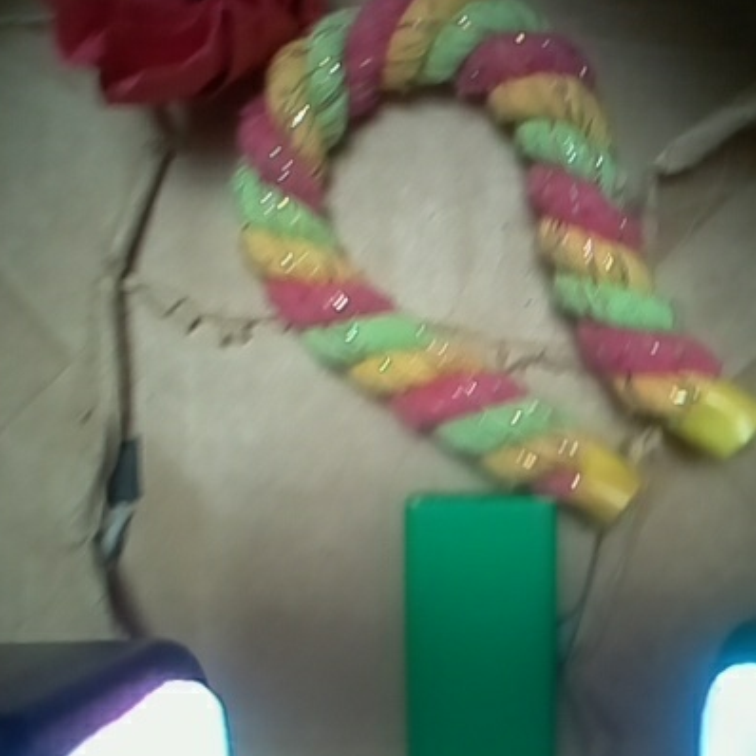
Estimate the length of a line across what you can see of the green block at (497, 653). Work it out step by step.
Real size: about 2.9 cm
Opposite edges: (405, 653), (557, 653)
Size in the image = 557 - 405 = 152 px
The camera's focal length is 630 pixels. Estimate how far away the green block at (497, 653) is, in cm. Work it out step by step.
Depth = focal length * real size / size in the image = 630 * 2.9 / 152 = 12.0 cm
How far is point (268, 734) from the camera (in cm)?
13.4
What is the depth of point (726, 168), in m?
0.122
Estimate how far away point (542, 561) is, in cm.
11.8
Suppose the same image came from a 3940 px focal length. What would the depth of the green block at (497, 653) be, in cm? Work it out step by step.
Depth = focal length * real size / size in the image = 3940 * 2.9 / 152 = 75.2 cm
